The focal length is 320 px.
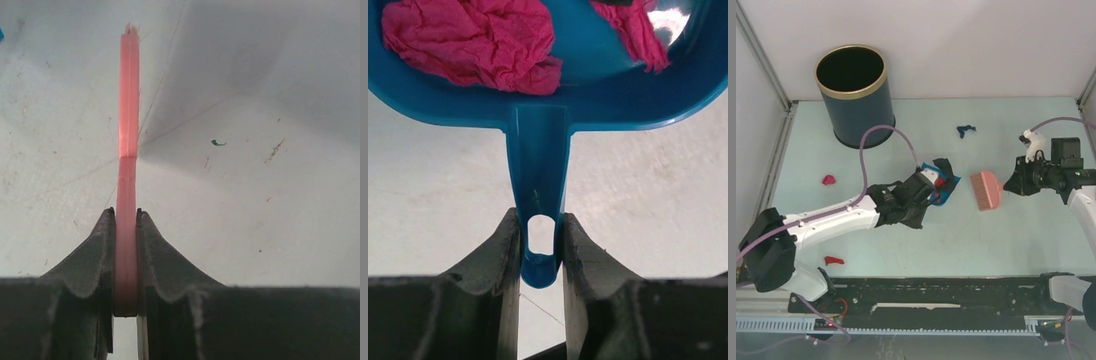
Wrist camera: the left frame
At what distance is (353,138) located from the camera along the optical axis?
10.49 inches

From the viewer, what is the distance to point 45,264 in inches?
13.05

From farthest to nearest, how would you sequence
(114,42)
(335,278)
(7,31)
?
1. (7,31)
2. (114,42)
3. (335,278)

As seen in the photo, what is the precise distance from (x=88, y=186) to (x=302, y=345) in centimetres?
30.0

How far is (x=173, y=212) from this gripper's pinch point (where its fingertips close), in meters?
0.153

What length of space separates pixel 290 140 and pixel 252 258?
0.339ft

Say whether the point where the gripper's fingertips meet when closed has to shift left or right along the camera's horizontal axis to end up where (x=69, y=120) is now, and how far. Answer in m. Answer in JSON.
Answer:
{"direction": "left", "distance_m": 0.086}

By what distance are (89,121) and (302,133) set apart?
0.189 metres

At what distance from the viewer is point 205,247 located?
11.63 inches

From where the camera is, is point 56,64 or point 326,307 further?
point 56,64

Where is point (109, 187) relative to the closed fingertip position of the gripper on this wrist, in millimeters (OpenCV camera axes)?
(-45, -9, 163)

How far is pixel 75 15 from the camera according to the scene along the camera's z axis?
30.3cm

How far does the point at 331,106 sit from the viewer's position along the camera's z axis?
0.878 ft

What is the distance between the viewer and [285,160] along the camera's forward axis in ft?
0.909

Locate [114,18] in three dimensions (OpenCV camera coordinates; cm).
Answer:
(-6.1, -15.1, 29.6)

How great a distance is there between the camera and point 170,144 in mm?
295

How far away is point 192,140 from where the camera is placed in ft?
0.953

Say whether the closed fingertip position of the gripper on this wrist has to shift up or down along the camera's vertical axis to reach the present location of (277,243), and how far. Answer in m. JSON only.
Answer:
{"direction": "down", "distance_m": 0.036}

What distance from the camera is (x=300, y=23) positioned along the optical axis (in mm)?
267

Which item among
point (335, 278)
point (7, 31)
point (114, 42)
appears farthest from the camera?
point (7, 31)

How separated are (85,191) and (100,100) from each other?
9.1 centimetres

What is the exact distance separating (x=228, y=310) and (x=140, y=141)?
0.273 meters

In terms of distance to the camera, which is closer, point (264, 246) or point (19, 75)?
point (264, 246)

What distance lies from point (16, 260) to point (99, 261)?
30.8cm

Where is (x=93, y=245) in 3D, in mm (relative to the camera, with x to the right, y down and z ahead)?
(-27, 20, 99)

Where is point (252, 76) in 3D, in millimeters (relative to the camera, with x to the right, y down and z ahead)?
(58, -85, 277)

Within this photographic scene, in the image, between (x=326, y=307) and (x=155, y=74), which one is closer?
(x=326, y=307)
